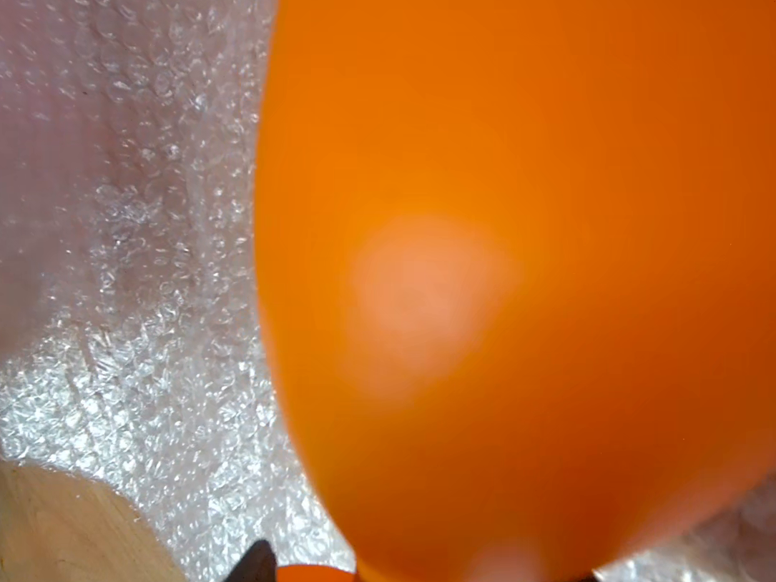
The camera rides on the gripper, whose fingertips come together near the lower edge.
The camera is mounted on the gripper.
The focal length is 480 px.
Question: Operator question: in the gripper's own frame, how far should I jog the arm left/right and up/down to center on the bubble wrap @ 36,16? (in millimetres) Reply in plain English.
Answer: To center the bubble wrap @ 36,16 on the tool axis, the gripper moves 160 mm left and 95 mm up.

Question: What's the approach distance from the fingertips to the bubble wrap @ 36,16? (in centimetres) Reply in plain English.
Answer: The approach-axis offset between the TCP and the bubble wrap @ 36,16 is 16.5 cm.

